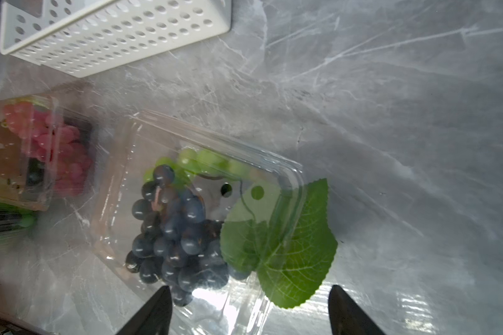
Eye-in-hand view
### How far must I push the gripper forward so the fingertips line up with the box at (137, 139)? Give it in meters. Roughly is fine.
0.21m

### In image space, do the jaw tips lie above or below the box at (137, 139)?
below

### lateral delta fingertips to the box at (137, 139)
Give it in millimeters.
150mm left

